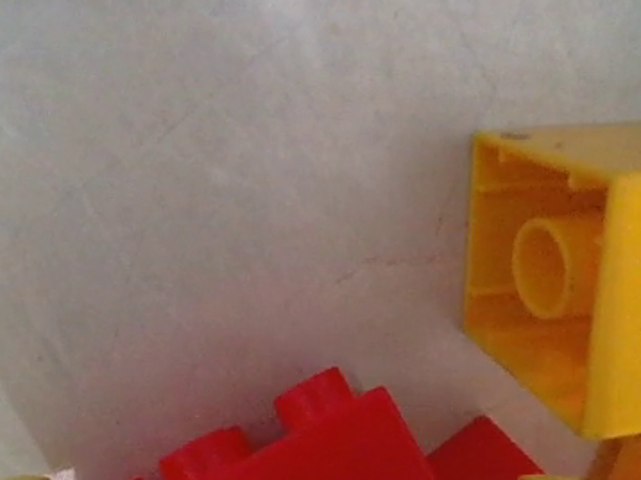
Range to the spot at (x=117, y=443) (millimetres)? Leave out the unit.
100
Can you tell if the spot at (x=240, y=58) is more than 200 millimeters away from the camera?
no
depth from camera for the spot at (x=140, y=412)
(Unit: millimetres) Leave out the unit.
100
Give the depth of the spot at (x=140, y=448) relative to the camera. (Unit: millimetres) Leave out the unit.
101
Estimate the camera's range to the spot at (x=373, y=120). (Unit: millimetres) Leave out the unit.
97
